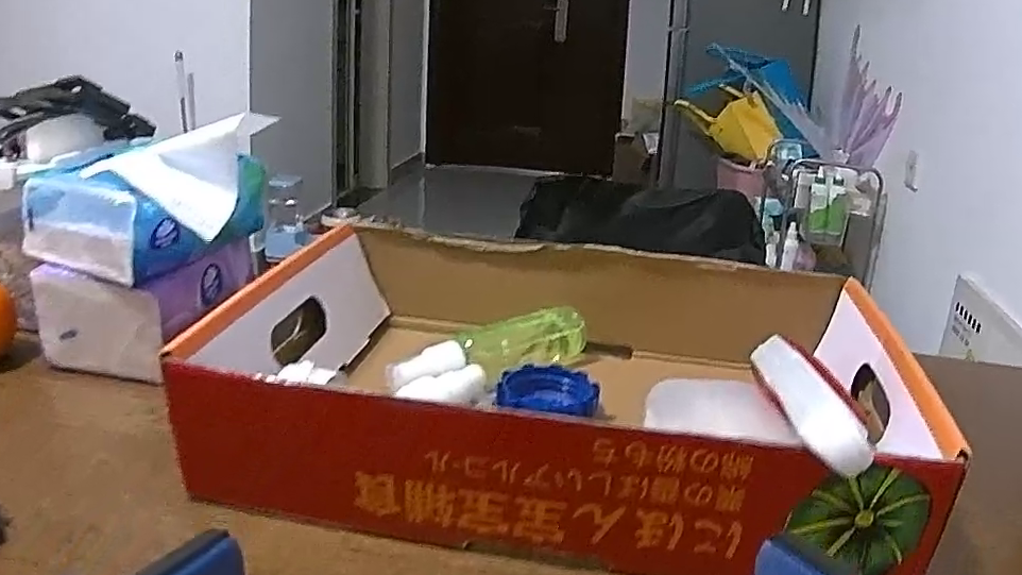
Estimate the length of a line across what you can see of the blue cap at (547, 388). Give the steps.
Real size ≈ 5.4 cm
Opposite edges: (497, 383), (599, 395)
Size in pixels = √((599 − 497)² + (395 − 383)²) = 103 px
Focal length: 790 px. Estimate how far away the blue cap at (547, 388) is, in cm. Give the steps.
Depth = focal length × real size ÷ size in pixels = 790 × 5.4 ÷ 103 = 41.4 cm
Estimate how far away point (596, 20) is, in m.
4.280
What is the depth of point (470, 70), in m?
4.501
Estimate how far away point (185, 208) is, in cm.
42.5
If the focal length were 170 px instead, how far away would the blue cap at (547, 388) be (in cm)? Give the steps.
Depth = focal length × real size ÷ size in pixels = 170 × 5.4 ÷ 103 = 8.9 cm
